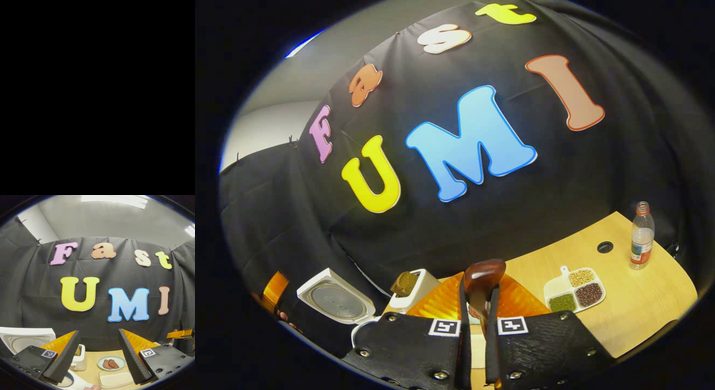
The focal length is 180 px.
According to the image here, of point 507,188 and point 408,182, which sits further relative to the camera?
point 408,182

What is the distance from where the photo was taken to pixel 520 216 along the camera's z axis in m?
0.534

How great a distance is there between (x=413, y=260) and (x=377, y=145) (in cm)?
57.9

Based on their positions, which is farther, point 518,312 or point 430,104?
point 430,104

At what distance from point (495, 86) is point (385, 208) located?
643mm

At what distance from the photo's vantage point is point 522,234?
55.6cm

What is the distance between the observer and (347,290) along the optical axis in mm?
367

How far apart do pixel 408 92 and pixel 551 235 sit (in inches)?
30.48

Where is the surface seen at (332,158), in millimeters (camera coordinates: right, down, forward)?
(-610, -202, 674)

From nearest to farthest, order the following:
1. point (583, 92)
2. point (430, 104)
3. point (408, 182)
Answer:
point (583, 92)
point (430, 104)
point (408, 182)

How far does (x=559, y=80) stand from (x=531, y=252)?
683 mm

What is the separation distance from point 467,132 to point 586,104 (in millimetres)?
389

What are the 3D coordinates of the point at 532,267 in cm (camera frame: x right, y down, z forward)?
(26.1, 28.7, 50.5)

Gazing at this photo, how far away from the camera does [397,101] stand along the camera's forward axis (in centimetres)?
52.3

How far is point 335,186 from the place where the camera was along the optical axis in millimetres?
709

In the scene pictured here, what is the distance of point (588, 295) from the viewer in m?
0.261

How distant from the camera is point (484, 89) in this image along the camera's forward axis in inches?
16.69

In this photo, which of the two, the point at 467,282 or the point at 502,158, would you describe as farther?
the point at 502,158

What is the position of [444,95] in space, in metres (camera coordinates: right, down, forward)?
(-0.043, -0.362, 0.471)

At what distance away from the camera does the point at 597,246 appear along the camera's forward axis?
38.3 centimetres

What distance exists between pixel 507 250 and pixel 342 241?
0.900m

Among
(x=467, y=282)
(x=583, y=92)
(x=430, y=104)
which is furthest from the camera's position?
(x=430, y=104)

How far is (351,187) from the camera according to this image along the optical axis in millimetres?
686
